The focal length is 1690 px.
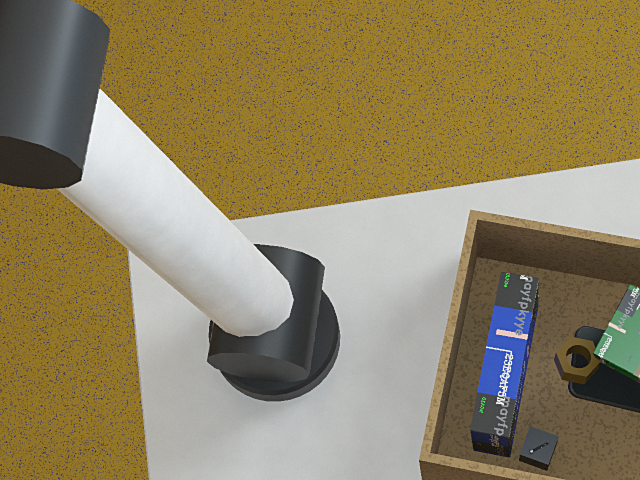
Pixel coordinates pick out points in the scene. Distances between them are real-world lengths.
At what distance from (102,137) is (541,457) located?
64.5cm

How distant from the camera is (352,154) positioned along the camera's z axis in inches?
104.59

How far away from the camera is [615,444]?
172.0 cm

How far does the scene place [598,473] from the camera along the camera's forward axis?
5.615 feet

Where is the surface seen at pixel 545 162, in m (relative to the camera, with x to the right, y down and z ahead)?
(0.351, -0.121, 2.625)

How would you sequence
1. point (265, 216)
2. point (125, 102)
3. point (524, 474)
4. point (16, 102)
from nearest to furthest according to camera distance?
1. point (16, 102)
2. point (524, 474)
3. point (265, 216)
4. point (125, 102)

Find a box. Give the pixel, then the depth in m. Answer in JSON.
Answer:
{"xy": [505, 364], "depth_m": 1.664}

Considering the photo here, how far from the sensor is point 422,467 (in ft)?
5.39

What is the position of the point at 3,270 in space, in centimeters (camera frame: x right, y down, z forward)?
(-49.5, 4.8, 264.2)

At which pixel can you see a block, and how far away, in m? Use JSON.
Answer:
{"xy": [540, 454], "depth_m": 1.692}

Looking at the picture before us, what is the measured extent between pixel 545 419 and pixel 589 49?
1083 millimetres

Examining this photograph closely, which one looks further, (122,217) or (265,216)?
(265,216)

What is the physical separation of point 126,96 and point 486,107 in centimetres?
57.9

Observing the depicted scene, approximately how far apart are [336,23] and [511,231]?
1.10 meters

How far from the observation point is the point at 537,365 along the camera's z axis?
1.75 meters

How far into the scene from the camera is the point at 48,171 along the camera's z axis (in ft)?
4.01

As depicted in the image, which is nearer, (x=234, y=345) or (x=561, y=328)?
(x=234, y=345)

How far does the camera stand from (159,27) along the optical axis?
2.76 meters

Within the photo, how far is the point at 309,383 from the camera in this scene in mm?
1740
